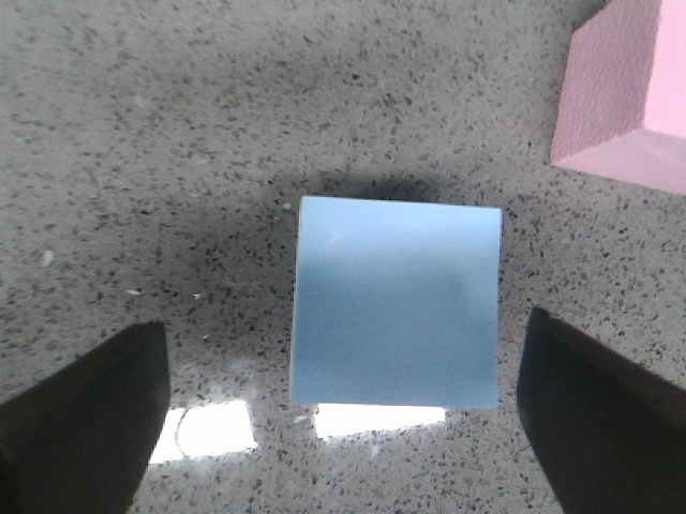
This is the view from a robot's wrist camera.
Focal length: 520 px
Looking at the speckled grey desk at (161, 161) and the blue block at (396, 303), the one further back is the speckled grey desk.
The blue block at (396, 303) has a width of six centimetres.
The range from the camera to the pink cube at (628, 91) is eighteen centimetres.
